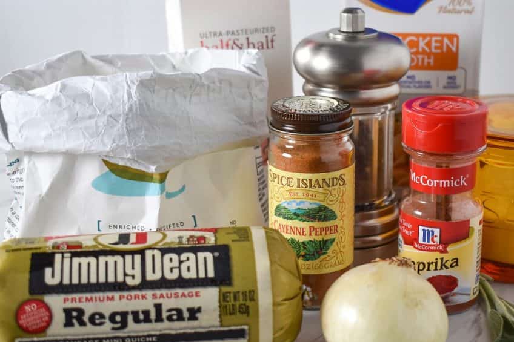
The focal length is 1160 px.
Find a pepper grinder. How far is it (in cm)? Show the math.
Pixel: (373, 117)
Opposite edges: (345, 9), (384, 256)
Size in pixels = √((384 - 345)² + (256 - 9)²) = 250 px
Physical size ≈ 14.5 cm
Distance from the camera = focal length × physical size / size in pixels = 1160 × 14.5 / 250 = 67.3 cm
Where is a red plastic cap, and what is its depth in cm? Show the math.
Pixel: (444, 124)
Opposite edges: (403, 123), (487, 126)
Size in pixels = √((487 - 403)² + (126 - 123)²) = 84 px
Physical size ≈ 4.4 cm
Distance from the camera = focal length × physical size / size in pixels = 1160 × 4.4 / 84 = 60.8 cm
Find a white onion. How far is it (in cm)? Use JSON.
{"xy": [384, 320], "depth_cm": 56.3}
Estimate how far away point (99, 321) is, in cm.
55.8
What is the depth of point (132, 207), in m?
0.648
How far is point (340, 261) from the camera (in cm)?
63.5
